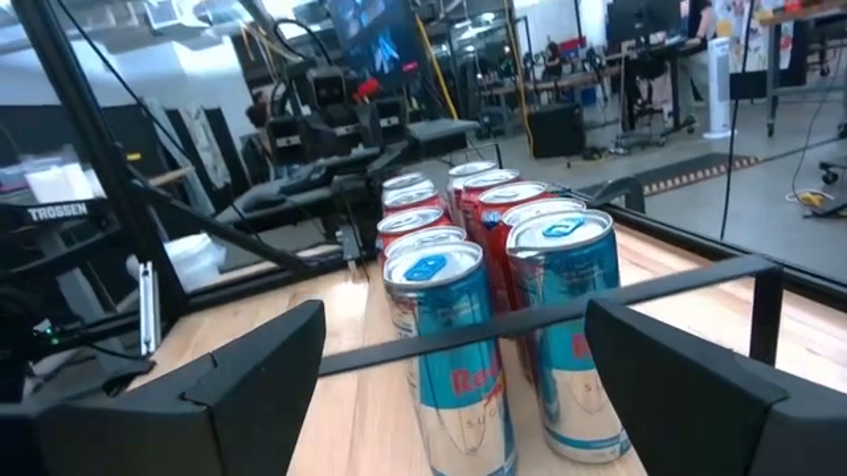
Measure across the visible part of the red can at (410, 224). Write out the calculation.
Actual size ~ 6.1 cm
Opposite edges: (375, 246), (440, 207)
Size in pixels = sqrt((440 - 375)**2 + (246 - 207)**2) = 76 px
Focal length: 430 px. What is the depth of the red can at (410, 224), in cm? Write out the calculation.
Distance = focal length * actual size / size in pixels = 430 * 6.1 / 76 = 34.5 cm
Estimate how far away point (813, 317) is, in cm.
36.9
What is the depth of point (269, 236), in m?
1.170
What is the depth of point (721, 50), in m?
3.783
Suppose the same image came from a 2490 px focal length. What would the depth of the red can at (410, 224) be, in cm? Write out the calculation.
Distance = focal length * actual size / size in pixels = 2490 * 6.1 / 76 = 199.9 cm
